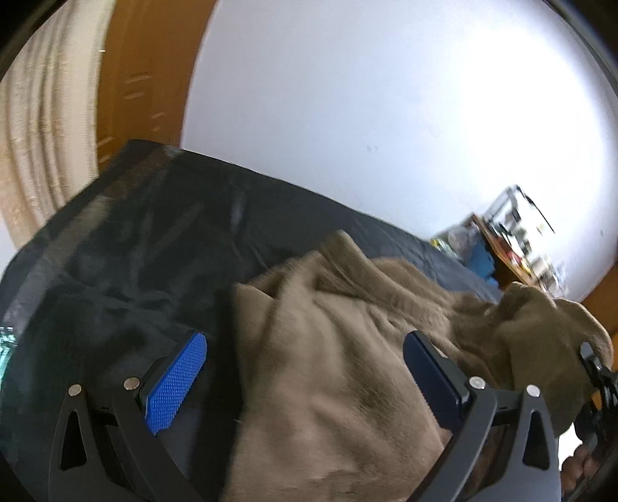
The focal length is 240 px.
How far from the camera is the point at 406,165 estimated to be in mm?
1460

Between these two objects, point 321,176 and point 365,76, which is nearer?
point 365,76

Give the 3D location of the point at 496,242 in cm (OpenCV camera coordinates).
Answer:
(147.6, -12.4, 138.6)

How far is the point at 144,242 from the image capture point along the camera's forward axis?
214 millimetres

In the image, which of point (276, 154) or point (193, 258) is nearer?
point (193, 258)

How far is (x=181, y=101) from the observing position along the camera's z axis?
1036 mm

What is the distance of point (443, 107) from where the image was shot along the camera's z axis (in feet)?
3.638

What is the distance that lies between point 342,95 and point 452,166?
933 millimetres

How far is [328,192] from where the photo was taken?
1.709 metres

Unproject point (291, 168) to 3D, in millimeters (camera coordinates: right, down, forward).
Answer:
(-119, -650, 1617)

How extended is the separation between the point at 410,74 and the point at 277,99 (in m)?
0.881

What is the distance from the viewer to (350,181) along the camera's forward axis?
5.308 feet

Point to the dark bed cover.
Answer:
(127, 246)

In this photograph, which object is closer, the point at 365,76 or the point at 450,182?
the point at 365,76

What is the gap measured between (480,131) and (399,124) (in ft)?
2.093

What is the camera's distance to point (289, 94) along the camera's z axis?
1.225 metres

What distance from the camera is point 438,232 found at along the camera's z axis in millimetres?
1782

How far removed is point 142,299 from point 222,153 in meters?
1.704
